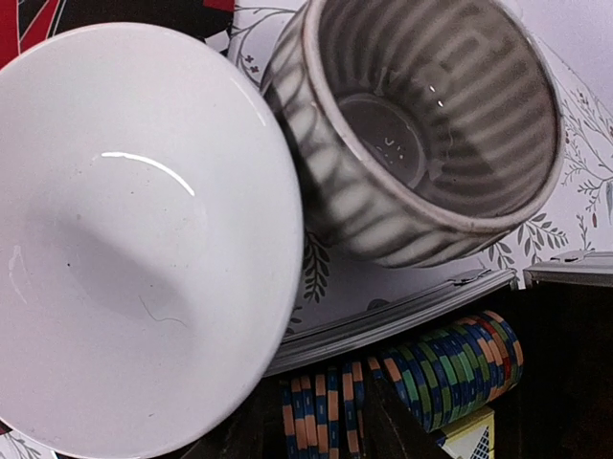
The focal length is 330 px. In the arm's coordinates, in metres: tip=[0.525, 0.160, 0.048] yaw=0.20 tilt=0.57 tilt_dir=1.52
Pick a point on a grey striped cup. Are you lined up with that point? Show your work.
Grey striped cup: pixel (431, 125)
Spot straight below the gripper: (311, 392)
Error right in the picture ≈ 0.063 m
Error up in the picture ≈ 0.103 m
Picture right, in the arm's axes = (cos(yaw), sin(yaw)) = (cos(0.20), sin(0.20)) = (0.980, 0.199)
Picture up, in the arm's axes = (-sin(yaw), cos(yaw)) = (-0.199, 0.980)
Move = error right × picture right + error up × picture up = 0.063 × (0.980, 0.199) + 0.103 × (-0.199, 0.980) = (0.041, 0.113) m
New position = tip + move = (0.525, 0.160) + (0.041, 0.113) = (0.566, 0.273) m
Length of the move = √(0.041² + 0.113²) = 0.120 m
Lined up (within 0.02 m)? 0.120 ≥ 0.02, so no
